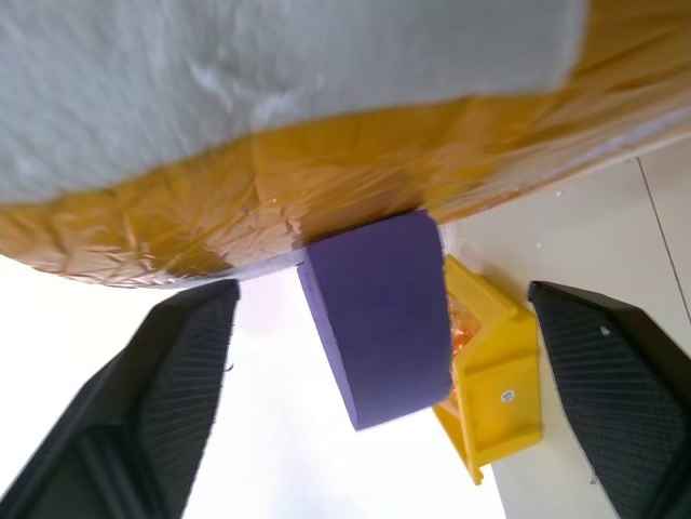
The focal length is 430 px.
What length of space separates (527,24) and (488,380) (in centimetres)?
36.2

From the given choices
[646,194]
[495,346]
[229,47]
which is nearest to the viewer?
[229,47]

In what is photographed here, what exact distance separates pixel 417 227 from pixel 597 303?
3.7 cm

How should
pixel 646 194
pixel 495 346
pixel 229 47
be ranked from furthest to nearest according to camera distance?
pixel 495 346 > pixel 646 194 > pixel 229 47

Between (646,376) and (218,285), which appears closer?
(646,376)

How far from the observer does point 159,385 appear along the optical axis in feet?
0.20

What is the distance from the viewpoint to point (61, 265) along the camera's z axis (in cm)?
7.8

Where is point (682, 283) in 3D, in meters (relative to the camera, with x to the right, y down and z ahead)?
(0.171, 0.011, 0.213)

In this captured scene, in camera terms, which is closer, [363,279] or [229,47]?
[229,47]

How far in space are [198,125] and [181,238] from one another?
0.03 metres

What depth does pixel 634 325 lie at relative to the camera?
73 millimetres

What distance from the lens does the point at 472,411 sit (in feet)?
1.25

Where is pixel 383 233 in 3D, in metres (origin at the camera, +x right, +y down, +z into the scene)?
(0.008, -0.006, 0.087)

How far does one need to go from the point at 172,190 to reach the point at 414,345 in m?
0.06

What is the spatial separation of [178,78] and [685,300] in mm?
257

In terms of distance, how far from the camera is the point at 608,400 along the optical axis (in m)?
0.07

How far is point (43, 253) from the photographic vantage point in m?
0.07

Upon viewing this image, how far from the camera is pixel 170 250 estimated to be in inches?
3.20

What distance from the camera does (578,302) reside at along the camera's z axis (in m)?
0.08

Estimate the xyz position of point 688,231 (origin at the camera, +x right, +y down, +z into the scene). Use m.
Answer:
(0.165, -0.014, 0.202)

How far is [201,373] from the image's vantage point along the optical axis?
76 millimetres

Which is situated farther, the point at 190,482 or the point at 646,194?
the point at 646,194

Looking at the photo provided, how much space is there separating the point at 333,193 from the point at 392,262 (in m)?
0.02
